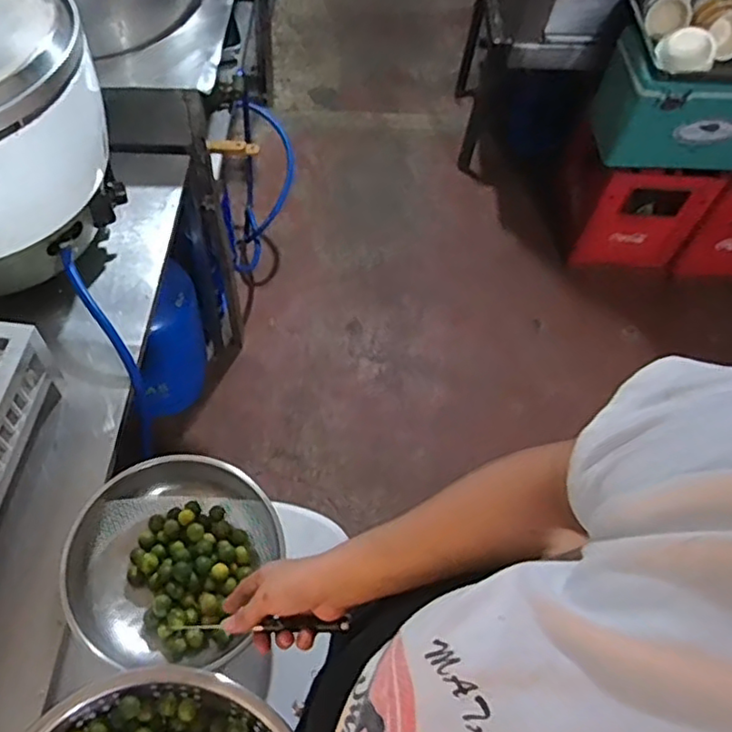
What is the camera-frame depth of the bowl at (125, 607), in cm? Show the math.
Edges: (61, 556), (285, 555)
Real span parallel to the image plane ≈ 30.3 cm
Span in the image = √((285 - 61)² + (556 - 555)²) = 224 px
Focal length ≈ 620 px
Distance from the camera = focal length × real span / span in the image = 620 × 30.3 / 224 = 83.9 cm
